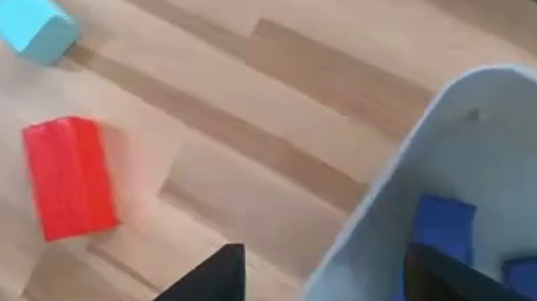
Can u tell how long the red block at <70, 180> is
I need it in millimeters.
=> about 59 millimeters
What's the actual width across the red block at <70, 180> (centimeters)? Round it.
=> about 4 centimeters
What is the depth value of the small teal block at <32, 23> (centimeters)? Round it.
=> about 27 centimeters
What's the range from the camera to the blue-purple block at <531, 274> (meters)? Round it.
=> about 0.25 meters
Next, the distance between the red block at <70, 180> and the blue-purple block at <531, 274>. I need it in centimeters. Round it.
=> about 23 centimeters
